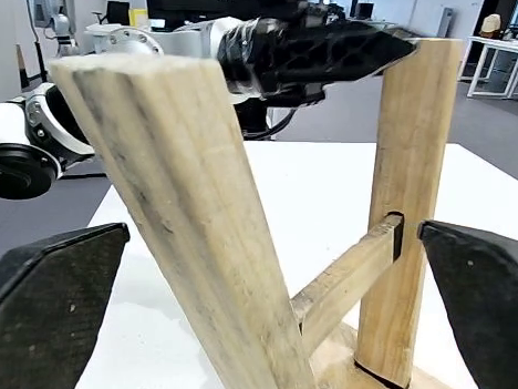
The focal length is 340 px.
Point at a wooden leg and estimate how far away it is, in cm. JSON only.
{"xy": [407, 159], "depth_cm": 19.3}
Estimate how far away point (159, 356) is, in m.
0.288
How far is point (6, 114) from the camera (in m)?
0.298
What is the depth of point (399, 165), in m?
0.196
